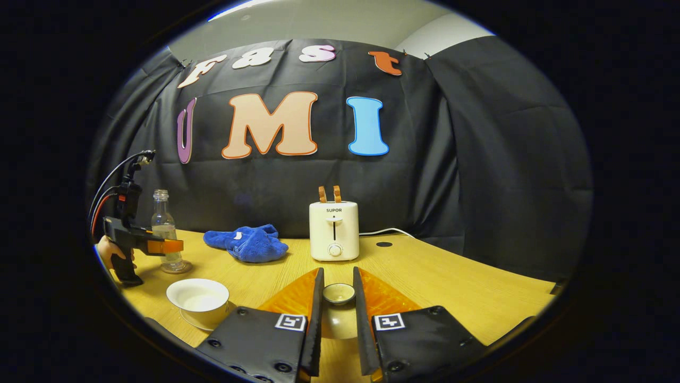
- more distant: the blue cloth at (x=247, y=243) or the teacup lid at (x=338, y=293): the blue cloth
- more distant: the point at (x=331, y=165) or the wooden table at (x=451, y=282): the point at (x=331, y=165)
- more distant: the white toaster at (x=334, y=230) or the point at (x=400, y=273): the white toaster at (x=334, y=230)
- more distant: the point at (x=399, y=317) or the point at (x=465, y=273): the point at (x=465, y=273)
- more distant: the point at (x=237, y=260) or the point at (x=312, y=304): the point at (x=237, y=260)
